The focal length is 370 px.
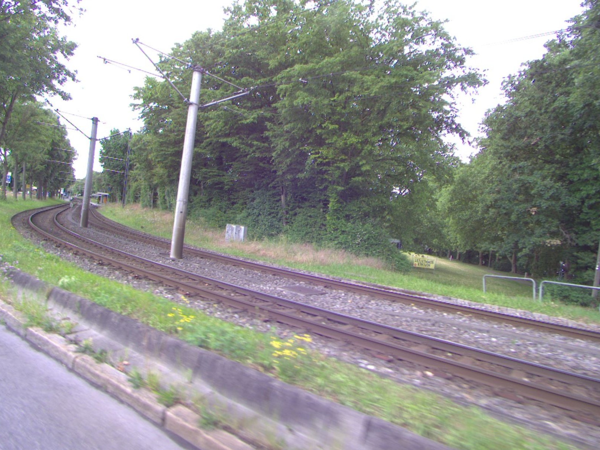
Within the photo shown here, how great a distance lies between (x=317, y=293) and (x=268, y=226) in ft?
48.1

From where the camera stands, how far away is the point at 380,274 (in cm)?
1448

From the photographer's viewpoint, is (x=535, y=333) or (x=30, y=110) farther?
(x=30, y=110)

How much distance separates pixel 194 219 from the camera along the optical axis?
1197 inches

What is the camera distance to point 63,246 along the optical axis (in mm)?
12462

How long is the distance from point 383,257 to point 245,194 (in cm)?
1062

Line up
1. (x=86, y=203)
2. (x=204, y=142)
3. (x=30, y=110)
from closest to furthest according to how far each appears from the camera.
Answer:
1. (x=86, y=203)
2. (x=204, y=142)
3. (x=30, y=110)

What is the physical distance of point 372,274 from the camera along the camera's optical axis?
14.5 metres

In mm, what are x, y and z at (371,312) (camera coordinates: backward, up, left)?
(-7853, -1787, -1520)

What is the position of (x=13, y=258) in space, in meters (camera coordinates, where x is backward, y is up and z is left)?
(-6.71, -0.60, 5.31)

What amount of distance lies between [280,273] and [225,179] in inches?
596

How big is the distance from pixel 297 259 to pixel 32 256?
10.6 m

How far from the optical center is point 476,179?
149ft

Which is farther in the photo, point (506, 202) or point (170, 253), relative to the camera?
point (506, 202)

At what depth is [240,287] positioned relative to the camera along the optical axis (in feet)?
30.9

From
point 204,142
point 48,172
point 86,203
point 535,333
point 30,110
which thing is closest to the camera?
point 535,333

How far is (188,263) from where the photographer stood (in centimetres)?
1247

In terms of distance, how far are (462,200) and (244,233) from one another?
38802 mm

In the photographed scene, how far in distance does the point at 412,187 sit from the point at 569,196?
773 cm

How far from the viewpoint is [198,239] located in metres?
23.5

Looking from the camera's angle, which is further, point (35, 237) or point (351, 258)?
point (351, 258)

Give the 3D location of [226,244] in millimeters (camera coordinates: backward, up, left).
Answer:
(-20566, -1036, 4108)

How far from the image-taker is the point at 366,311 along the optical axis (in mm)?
7867
